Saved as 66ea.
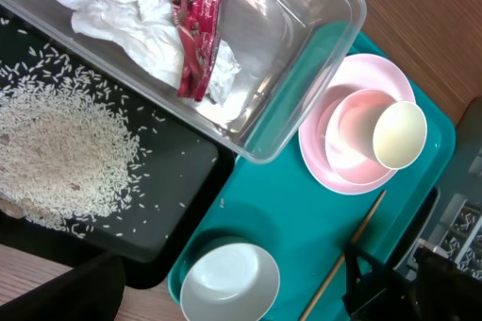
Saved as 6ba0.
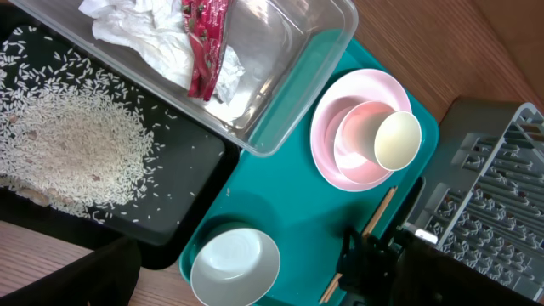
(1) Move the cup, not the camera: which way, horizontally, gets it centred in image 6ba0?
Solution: left
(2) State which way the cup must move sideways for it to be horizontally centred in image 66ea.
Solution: left
